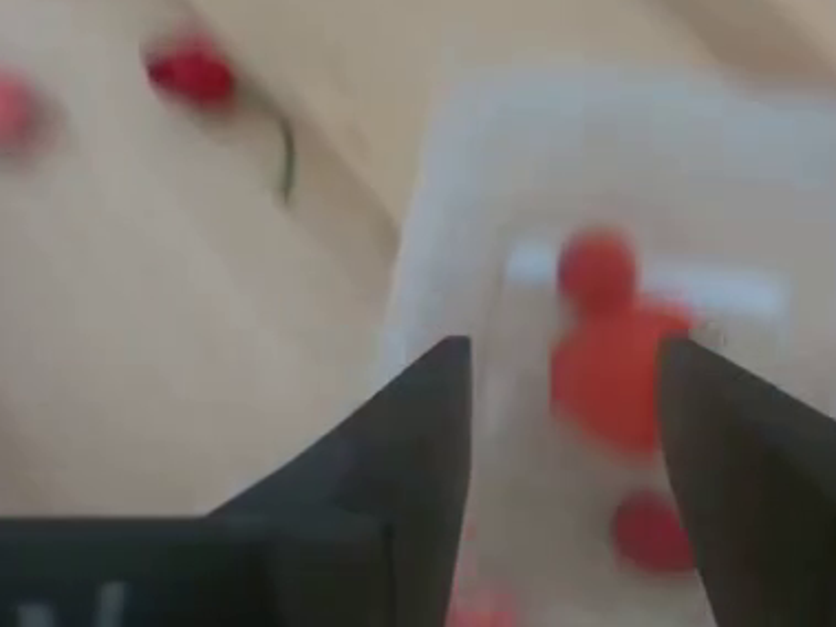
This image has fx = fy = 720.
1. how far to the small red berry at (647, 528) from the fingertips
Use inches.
4.1in.
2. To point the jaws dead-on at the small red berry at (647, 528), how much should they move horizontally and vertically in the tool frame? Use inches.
Right 1.0in; down 3.3in.
